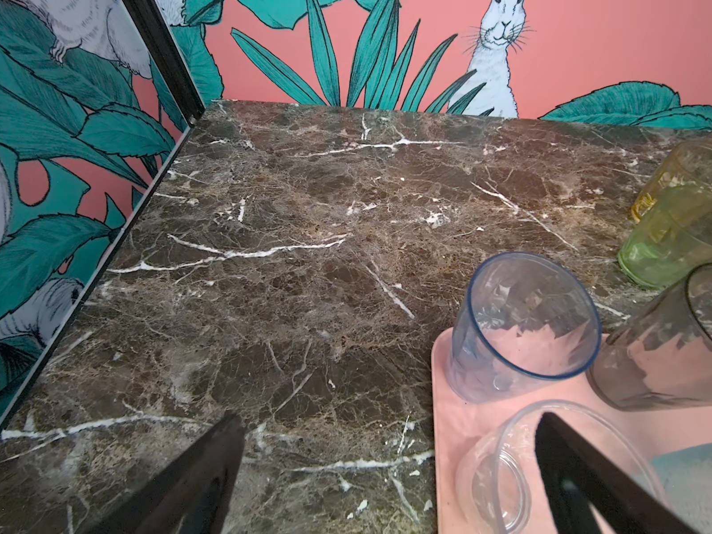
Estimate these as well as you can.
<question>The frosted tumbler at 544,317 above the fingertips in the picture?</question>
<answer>Yep.</answer>
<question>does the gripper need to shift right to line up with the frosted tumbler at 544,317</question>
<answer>yep</answer>
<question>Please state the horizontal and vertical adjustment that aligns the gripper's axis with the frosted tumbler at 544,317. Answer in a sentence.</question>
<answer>Aligning the claw with the frosted tumbler at 544,317 in the gripper's frame takes 12.1cm right and 5.1cm down.</answer>
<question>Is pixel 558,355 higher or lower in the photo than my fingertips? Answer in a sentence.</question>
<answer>Pixel 558,355 is higher in the photo.</answer>
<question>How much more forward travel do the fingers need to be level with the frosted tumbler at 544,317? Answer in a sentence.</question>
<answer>The approach depth from the fingertips to the frosted tumbler at 544,317 is about 12.0cm.</answer>
